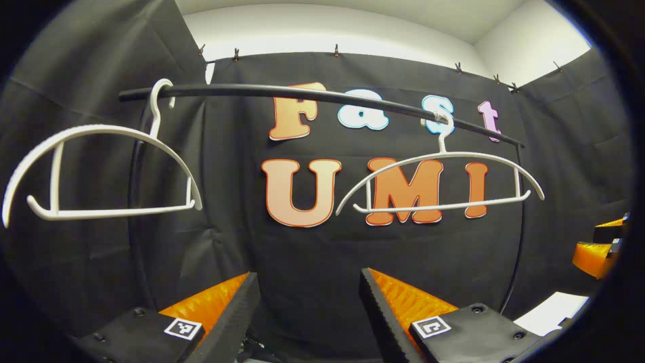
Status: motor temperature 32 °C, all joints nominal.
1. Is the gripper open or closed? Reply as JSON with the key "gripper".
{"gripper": "open"}
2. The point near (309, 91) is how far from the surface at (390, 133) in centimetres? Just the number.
78.2
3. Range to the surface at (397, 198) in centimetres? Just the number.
93.0
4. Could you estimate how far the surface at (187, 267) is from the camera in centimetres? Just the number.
71.6
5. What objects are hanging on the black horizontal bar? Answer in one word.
Hangers
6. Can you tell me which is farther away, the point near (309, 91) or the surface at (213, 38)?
surface at (213, 38)
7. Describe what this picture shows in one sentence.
A wide-angle view past two gripper fingers shows two white hangers on a black rack in front of a dark cloth backdrop decorated with large colorful letters.
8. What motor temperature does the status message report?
32 °C
